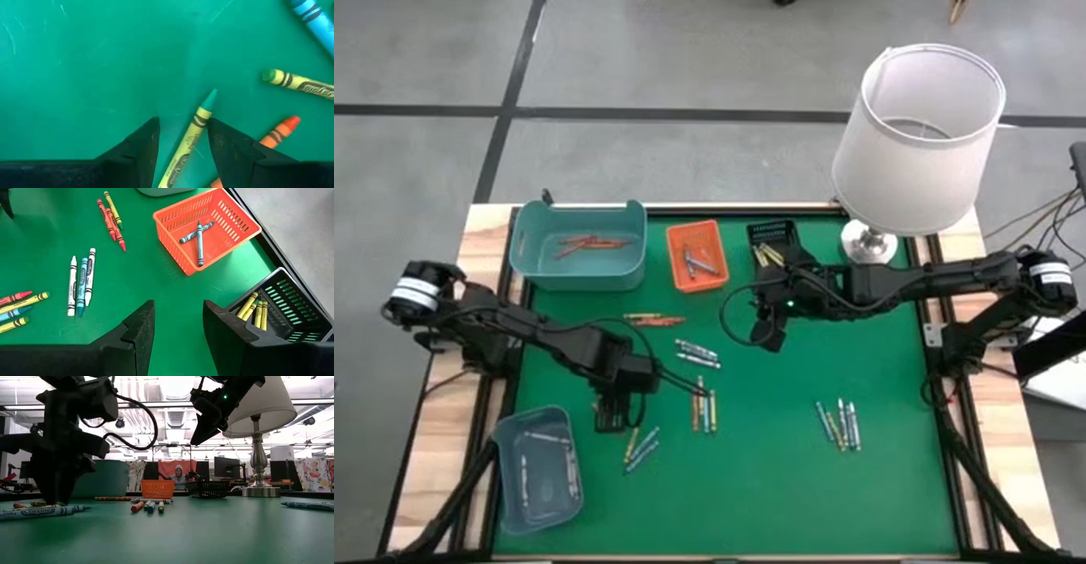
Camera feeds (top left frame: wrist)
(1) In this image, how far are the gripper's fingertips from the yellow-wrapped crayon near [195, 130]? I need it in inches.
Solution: 0.3 in
